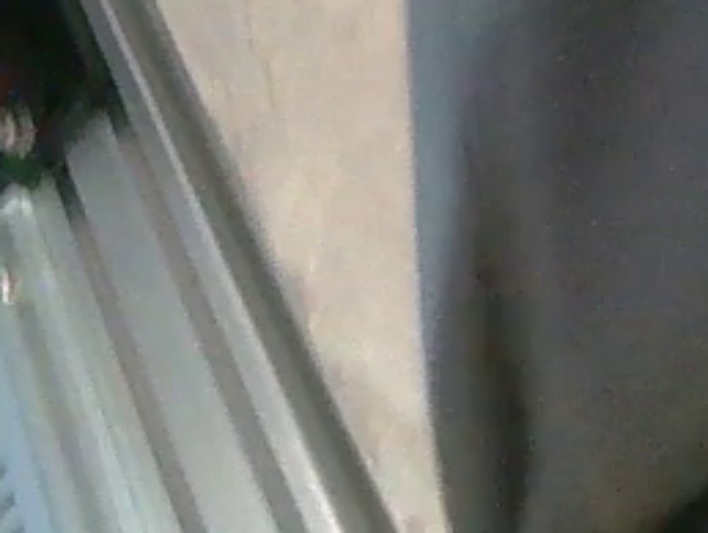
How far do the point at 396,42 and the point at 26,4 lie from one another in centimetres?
15.9

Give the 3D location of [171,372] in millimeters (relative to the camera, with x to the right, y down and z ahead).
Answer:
(-49, 29, 309)

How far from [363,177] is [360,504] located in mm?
83

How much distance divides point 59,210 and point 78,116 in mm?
31

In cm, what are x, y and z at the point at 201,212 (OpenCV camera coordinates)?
(-4.2, -1.6, 31.4)

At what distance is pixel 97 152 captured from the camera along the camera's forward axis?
0.354 meters

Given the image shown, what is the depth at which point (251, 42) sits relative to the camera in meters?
0.323

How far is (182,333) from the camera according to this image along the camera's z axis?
0.309 m

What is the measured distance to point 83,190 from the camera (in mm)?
354

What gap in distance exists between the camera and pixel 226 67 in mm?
327

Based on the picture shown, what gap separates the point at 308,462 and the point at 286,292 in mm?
47

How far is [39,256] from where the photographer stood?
35.9 centimetres

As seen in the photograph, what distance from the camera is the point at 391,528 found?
25.7 centimetres

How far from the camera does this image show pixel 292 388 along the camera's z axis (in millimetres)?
282

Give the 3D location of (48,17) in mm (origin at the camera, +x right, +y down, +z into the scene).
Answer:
(-102, -84, 375)

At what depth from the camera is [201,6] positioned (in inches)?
13.37
